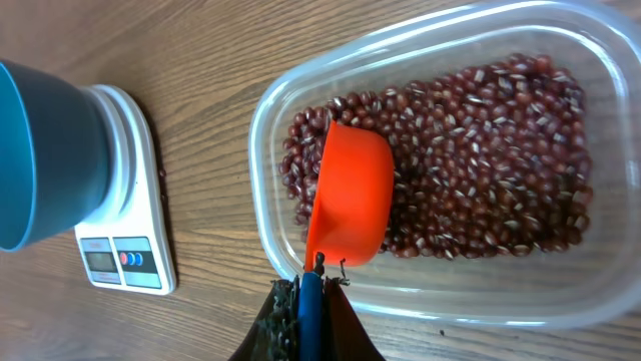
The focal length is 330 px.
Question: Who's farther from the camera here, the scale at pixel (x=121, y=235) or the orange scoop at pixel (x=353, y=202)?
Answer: the scale

